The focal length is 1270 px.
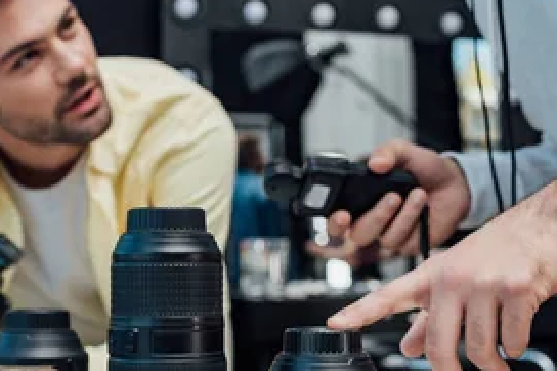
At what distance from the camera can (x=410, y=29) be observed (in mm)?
3856

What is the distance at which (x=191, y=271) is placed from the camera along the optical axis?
761mm

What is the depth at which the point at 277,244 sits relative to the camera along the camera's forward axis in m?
3.42

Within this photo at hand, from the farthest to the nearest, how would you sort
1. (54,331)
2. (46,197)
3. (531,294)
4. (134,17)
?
(134,17), (46,197), (54,331), (531,294)

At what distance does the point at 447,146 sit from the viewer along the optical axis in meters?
3.81

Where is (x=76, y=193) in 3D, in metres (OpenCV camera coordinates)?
(-0.31, 0.01, 1.96)

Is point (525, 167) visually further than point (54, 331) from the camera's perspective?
Yes

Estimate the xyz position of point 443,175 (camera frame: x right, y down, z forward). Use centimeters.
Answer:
(16, -1, 125)

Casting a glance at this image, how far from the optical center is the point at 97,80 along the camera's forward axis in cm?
201

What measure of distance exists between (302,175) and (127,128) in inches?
34.3

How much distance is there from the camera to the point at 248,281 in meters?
3.36

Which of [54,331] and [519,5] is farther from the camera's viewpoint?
[519,5]

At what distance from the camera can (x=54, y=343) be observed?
38.8 inches

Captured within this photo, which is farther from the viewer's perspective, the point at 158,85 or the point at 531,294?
the point at 158,85

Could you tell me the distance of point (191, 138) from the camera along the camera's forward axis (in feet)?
6.27

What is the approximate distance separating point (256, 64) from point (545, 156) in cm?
232

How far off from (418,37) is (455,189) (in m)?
2.68

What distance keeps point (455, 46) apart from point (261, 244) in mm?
985

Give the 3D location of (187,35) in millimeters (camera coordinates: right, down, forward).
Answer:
(-251, -411, 3497)

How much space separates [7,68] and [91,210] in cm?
30

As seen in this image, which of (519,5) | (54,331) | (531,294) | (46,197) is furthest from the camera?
(46,197)

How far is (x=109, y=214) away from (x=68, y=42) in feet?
1.10

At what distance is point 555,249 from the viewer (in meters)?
0.82
